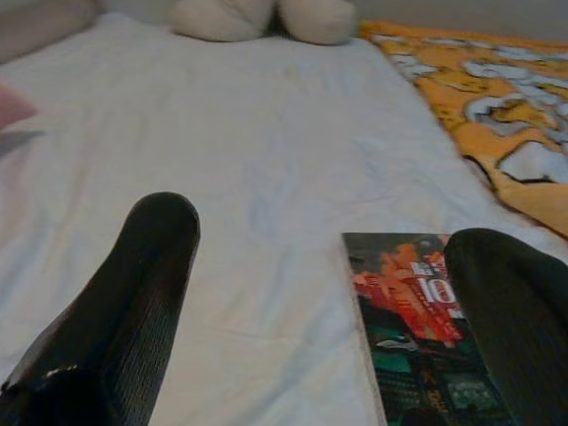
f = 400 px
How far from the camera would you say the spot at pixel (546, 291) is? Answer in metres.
The spot at pixel (546, 291) sits about 0.070 metres away.
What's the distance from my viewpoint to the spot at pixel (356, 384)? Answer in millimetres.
About 265 millimetres.
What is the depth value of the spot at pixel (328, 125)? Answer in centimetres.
The camera is 62.6 centimetres from the spot at pixel (328, 125).
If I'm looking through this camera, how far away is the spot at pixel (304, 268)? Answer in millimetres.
Roughly 352 millimetres.
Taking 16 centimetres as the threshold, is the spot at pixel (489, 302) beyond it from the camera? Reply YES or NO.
NO.
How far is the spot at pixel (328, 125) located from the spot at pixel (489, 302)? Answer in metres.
It comes to 0.562 metres.
